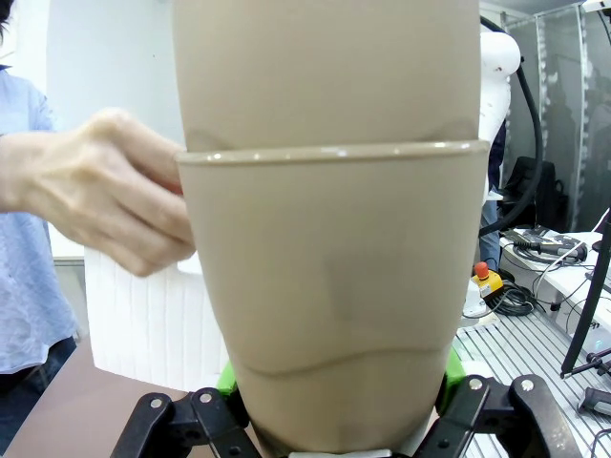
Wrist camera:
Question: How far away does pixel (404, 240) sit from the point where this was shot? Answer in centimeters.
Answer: 6.5 cm

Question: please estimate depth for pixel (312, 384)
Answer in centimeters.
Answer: 8.0 cm

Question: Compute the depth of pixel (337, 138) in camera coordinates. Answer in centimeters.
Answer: 6.0 cm

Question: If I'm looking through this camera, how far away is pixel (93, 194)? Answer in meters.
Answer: 0.157 m

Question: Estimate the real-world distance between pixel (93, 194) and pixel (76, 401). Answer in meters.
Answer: 0.425 m

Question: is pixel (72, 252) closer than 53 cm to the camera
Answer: no

